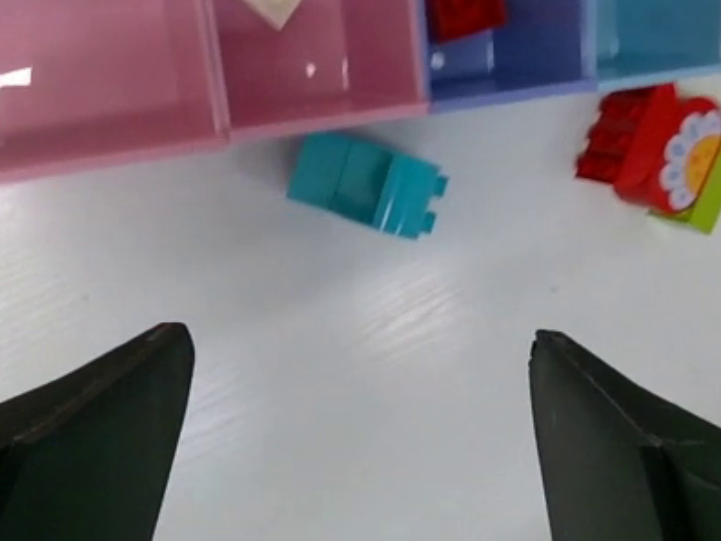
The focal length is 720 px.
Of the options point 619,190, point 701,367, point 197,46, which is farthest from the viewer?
point 701,367

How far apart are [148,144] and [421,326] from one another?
0.18 meters

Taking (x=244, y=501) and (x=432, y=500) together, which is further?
(x=432, y=500)

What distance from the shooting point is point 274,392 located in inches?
13.61

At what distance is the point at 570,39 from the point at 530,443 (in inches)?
9.13

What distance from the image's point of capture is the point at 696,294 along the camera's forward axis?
0.43 metres

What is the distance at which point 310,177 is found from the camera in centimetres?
29.3

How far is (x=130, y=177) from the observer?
0.980ft

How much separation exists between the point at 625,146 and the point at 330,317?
0.555ft

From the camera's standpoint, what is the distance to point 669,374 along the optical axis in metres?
0.44

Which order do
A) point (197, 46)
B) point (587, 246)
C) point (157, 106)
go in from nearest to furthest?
1. point (197, 46)
2. point (157, 106)
3. point (587, 246)

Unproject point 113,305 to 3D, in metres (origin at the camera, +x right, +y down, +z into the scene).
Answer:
(-0.105, 0.015, 0.309)

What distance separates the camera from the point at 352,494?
37.6 centimetres

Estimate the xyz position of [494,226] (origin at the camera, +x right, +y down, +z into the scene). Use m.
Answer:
(0.069, -0.023, 0.368)

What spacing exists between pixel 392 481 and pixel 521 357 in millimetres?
98

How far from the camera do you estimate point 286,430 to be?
35.3cm

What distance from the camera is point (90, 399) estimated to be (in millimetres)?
103

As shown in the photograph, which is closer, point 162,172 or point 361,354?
point 162,172

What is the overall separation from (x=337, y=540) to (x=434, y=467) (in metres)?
0.06

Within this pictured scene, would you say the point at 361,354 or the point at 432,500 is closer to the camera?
the point at 361,354

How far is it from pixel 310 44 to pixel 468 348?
0.576 feet

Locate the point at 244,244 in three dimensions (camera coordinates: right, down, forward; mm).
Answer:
(-52, -12, 323)

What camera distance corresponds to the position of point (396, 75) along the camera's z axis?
273 mm
